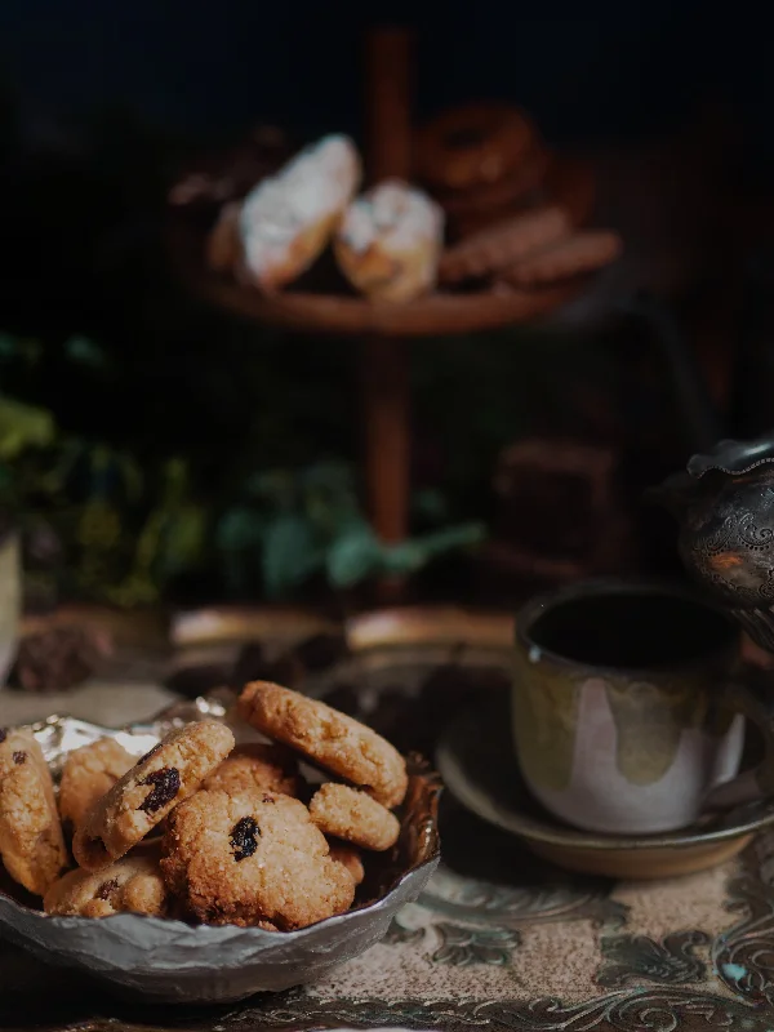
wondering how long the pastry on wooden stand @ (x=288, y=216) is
About 79 mm, I think.

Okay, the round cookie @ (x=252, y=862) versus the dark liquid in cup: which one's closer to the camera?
The round cookie, I think.

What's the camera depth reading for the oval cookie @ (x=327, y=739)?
Approximately 713 mm.

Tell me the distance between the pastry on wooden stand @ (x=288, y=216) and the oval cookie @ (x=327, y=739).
Just about 301 mm.

